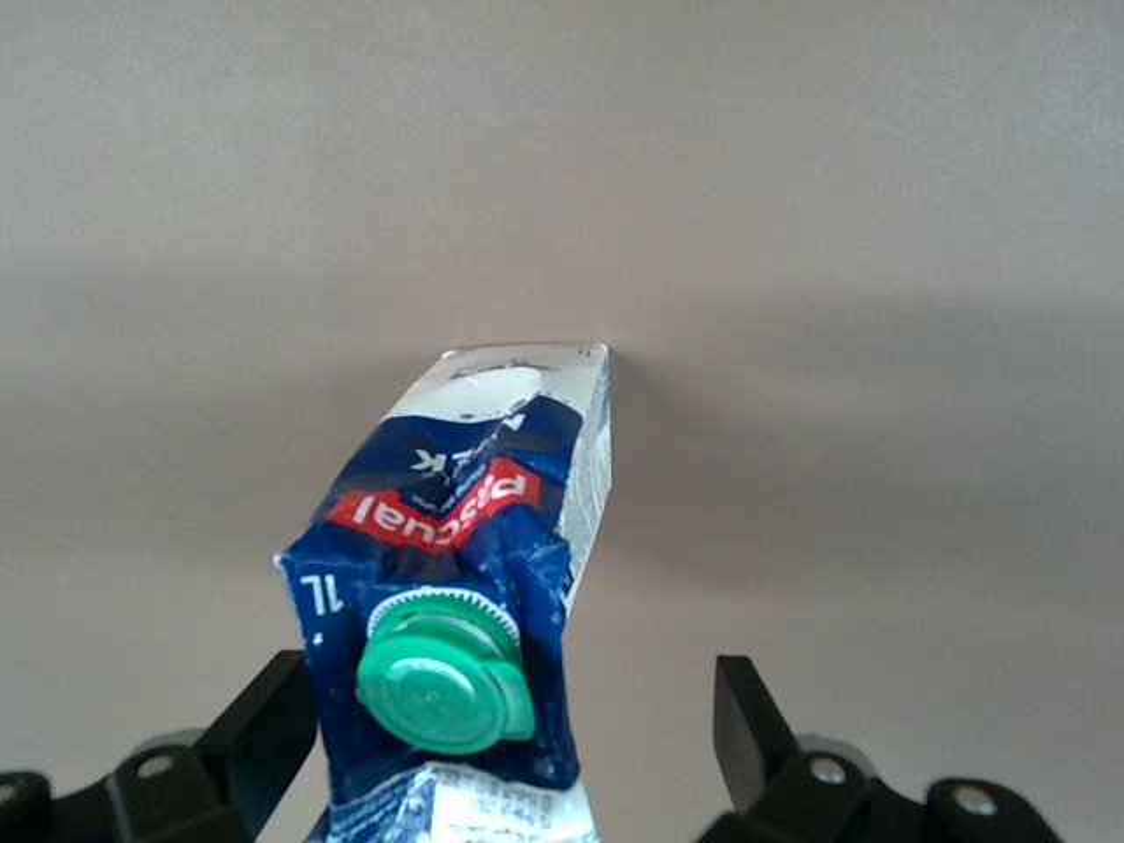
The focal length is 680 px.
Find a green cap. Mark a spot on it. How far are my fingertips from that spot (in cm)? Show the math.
Where the fingertips would meet: at (521, 671), depth ≈ 16.4 cm
Green cap: at (439, 694), depth ≈ 12.6 cm
Forward = object depth − fingertip depth = 12.6 − 16.4 = -3.8 cm
Right of the fingertips ≈ -1.3 cm
Down from the fingertips ≈ -0.9 cm
Distance = √(forward² + right² + down²) = √((-3.8)² + (-1.3)² + (-0.9)²) = 4.1 cm
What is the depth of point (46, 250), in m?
0.303
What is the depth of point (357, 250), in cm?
29.5
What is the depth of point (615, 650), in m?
0.353
